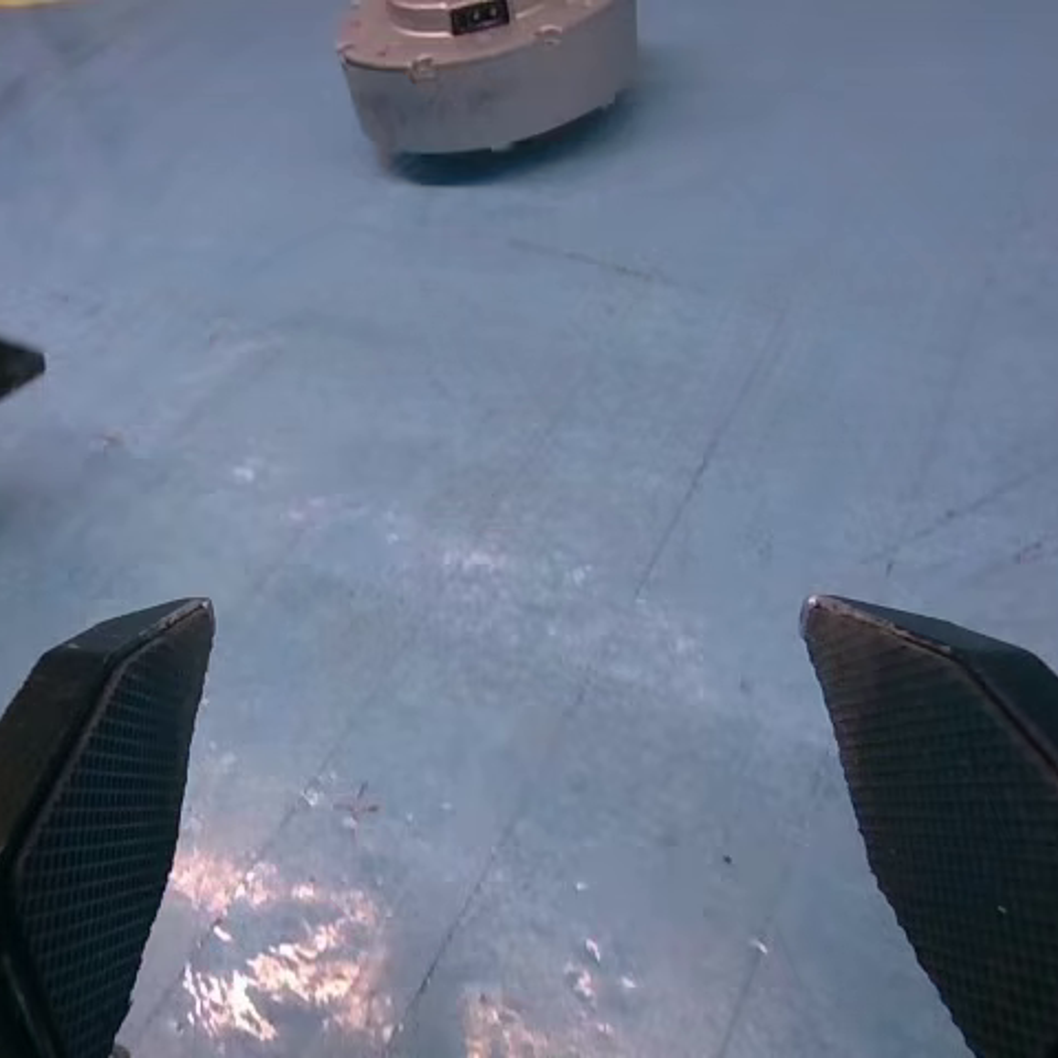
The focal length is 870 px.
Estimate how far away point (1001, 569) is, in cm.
14.4
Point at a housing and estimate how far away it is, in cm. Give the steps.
Pixel: (490, 78)
Endpoints: (347, 84), (633, 84)
Size in pixels = 633 - 347 = 286 px
Physical size ~ 8.9 cm
Depth = focal length * physical size / size in pixels = 870 * 8.9 / 286 = 27.1 cm
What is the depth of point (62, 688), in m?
0.075
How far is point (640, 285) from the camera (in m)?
0.217
